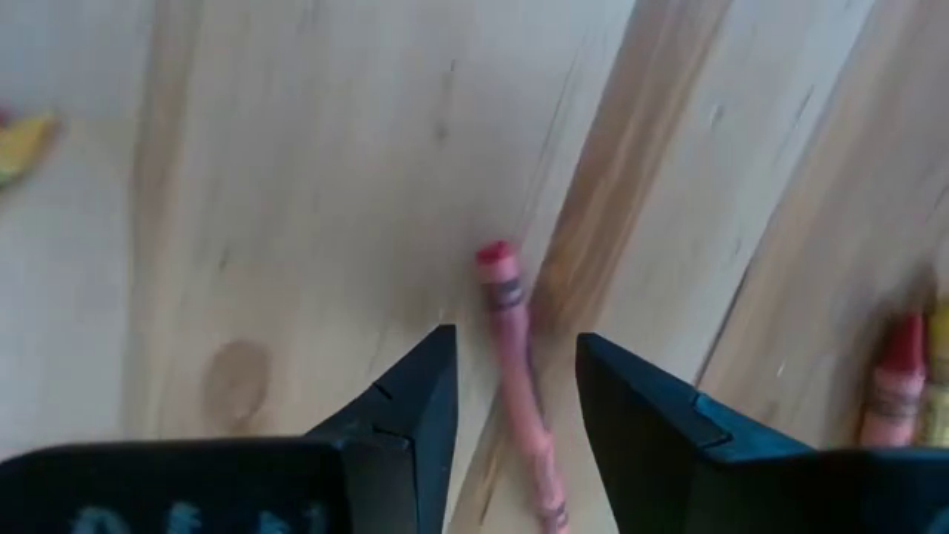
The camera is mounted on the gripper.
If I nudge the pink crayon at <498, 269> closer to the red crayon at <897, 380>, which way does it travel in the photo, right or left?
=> right
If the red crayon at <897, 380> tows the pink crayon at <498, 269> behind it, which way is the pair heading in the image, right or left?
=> right
